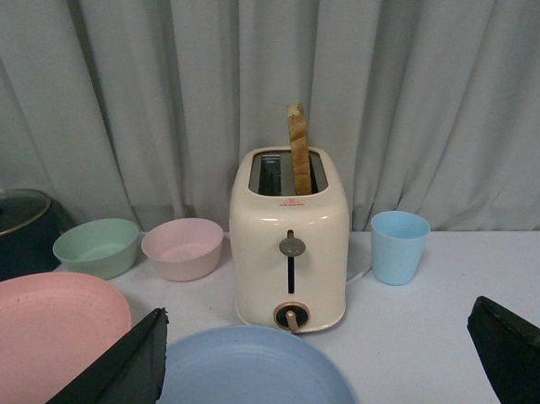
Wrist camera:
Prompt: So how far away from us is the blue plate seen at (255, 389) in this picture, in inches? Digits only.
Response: 14.4

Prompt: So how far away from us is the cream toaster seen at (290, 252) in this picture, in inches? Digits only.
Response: 13.4

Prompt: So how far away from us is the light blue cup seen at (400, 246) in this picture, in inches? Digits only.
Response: 18.2

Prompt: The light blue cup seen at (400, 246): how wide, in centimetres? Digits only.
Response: 6.6

